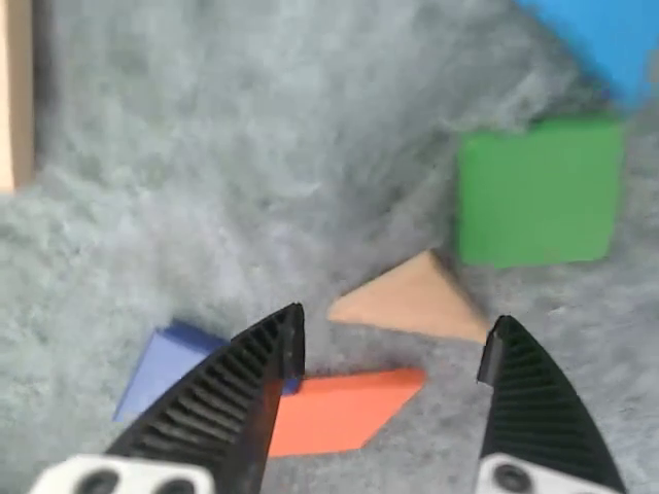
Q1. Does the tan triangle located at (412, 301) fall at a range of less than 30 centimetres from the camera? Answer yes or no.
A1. Yes.

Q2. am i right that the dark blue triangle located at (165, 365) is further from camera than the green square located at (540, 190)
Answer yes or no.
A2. Yes.

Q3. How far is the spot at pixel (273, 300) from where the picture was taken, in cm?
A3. Around 14.3 centimetres.

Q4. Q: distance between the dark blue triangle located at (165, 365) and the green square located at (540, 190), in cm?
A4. Around 12.1 centimetres.

